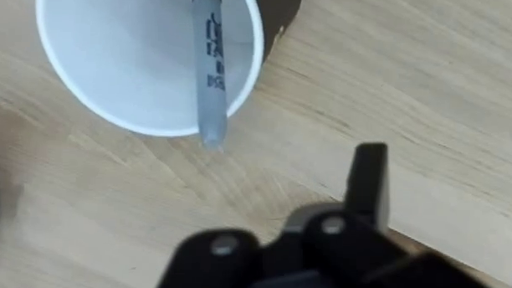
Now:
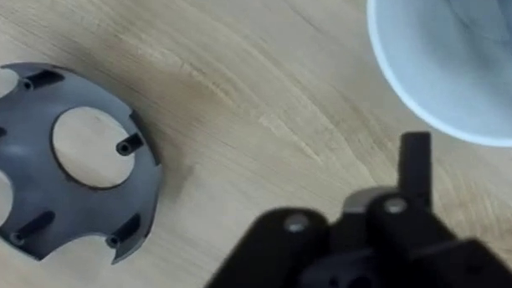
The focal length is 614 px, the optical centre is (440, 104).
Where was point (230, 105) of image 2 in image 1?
[40, 127]
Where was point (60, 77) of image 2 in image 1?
out of view
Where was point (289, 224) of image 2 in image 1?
on the gripper
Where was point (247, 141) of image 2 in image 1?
[62, 156]
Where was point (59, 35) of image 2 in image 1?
out of view
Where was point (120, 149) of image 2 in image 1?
out of view
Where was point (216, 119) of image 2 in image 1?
[31, 141]
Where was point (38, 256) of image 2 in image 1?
out of view
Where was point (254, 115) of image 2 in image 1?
[63, 133]
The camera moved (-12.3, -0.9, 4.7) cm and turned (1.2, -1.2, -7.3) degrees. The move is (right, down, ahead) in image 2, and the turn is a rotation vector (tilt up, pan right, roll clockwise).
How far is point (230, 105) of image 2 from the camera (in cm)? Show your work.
Same point in image 1: (40, 127)
Lens distortion: small
With the camera's turn undone = (40, 127) rotated by (-1.2, 1.2, 7.3) degrees = (57, 90)
Disparity in x = 57 - 230 = -173 px
Pixels from centre = 57 - 440 = -383 px
Depth = (focal length * move right - pixels from centre * move ahead) / disparity = (614 * (-12.3) - (-383) * 4.7) / (-173) = (-7552.2 - (-1800.1)) / (-173) = -5752.1 / (-173) = 33.2 cm
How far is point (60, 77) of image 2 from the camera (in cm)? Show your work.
Same point in image 1: out of view, so can't triangulate
Estimated depth ≈ 32.0 cm
